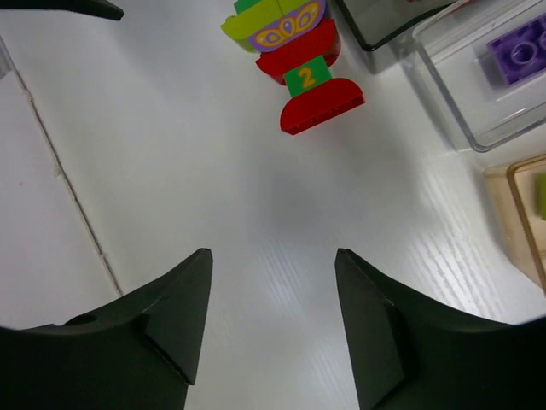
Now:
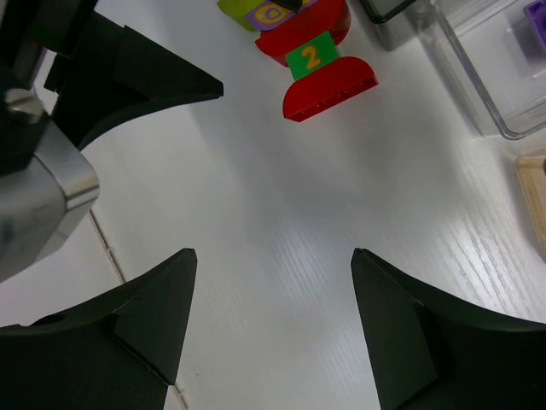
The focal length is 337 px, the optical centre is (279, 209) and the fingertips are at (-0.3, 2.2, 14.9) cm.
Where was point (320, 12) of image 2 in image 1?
[315, 38]
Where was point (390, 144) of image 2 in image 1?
[375, 157]
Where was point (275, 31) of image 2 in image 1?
[275, 53]
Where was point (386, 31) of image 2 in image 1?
[372, 57]
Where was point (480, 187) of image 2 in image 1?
[454, 195]
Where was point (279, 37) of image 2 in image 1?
[278, 58]
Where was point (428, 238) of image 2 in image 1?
[409, 240]
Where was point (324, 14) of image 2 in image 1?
[319, 39]
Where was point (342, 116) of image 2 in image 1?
[333, 131]
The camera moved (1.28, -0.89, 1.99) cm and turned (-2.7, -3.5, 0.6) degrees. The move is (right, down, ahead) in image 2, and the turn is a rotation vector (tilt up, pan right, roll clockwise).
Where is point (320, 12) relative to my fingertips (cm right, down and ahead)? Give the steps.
In image 1: (315, 38)
Lens distortion: small
Without the rotation = (315, 38) rotated by (2.7, 3.5, -0.6) degrees = (335, 15)
Disparity in x = 335 - 320 = 15 px
Pixels from centre = 335 - 279 = 56 px
Depth = (focal length * move right - pixels from centre * move ahead) / disparity = (337 * 1.28 - 56 * 1.99) / 15 = (431.36 - 111.44) / 15 = 319.92 / 15 = 21.3 cm
Right of the camera = (x - centre x) * depth / focal length = (320 - 279) * 21.3 / 337 = 2.6 cm
Down from the camera = (y - centre y) * depth / focal length = (12 - 209) * 21.3 / 337 = -12.5 cm
Offset = (right, down, depth) - fingertips = (2.6, -12.5, 21.3) - (-0.3, 2.2, 14.9) = (2.9, -14.7, 6.4) cm
Between the fingers? no
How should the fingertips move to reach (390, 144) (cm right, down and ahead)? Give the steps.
In image 1: (375, 157)
Lens distortion: small
Without the rotation = (375, 157) rotated by (2.7, 3.5, -0.6) degrees = (398, 138)
Disparity in x = 398 - 390 = 8 px, too small to triangulate
Depth by eye: about 23.3 cm
Right of the camera = (x - centre x) * depth / focal length = (390 - 279) * 23.3 / 337 = 7.7 cm
Down from the camera = (y - centre y) * depth / focal length = (144 - 209) * 23.3 / 337 = -4.5 cm
Offset = (right, down, depth) - fingertips = (7.7, -4.5, 23.3) - (-0.3, 2.2, 14.9) = (8.0, -6.7, 8.4) cm
Between the fingers? no
